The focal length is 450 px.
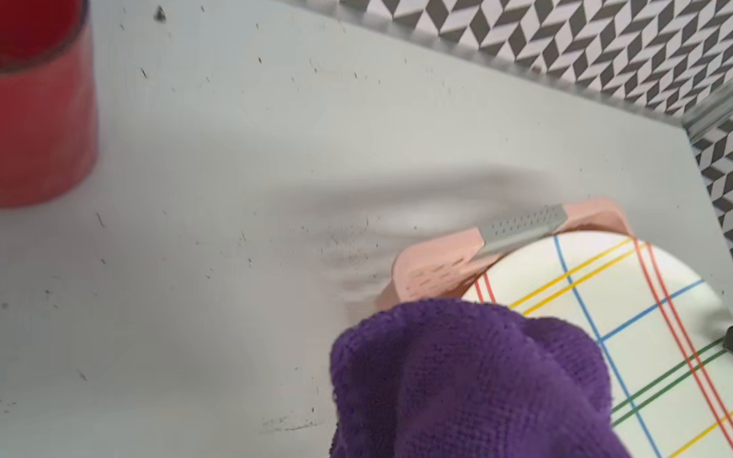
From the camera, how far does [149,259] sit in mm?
259

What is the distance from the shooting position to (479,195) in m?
0.407

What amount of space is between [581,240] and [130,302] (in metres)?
0.269

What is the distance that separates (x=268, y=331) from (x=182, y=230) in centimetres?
7.3

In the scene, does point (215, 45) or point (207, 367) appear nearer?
point (207, 367)

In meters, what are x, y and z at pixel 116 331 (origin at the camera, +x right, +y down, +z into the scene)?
(-0.126, 0.051, 0.236)

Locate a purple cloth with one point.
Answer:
(479, 449)

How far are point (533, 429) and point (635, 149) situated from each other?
0.644 meters

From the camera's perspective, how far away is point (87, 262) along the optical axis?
0.246m

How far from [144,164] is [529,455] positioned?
0.276 metres

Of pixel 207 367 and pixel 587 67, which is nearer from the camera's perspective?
pixel 207 367

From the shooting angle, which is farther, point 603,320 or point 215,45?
point 215,45

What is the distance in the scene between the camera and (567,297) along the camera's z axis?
0.904ft

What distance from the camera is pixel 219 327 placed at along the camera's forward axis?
25.7 centimetres

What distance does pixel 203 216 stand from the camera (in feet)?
0.932

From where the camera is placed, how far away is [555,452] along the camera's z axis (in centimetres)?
6.5

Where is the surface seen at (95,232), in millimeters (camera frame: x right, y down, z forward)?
(-141, 4, 255)

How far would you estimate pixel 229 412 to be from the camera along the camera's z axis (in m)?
0.238
